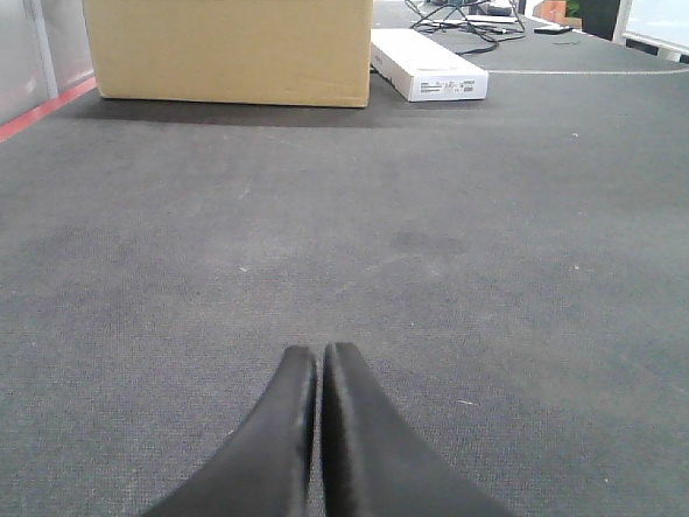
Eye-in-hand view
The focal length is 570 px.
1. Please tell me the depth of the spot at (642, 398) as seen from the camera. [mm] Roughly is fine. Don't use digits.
three hundred fifty-eight millimetres
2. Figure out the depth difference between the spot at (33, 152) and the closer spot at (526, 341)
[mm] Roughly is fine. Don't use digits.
three hundred twenty-two millimetres
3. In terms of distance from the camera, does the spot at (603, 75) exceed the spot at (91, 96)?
yes
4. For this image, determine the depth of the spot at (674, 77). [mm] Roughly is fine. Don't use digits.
one thousand two hundred thirty-one millimetres
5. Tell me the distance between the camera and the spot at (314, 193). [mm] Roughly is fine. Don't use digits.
six hundred thirty-three millimetres
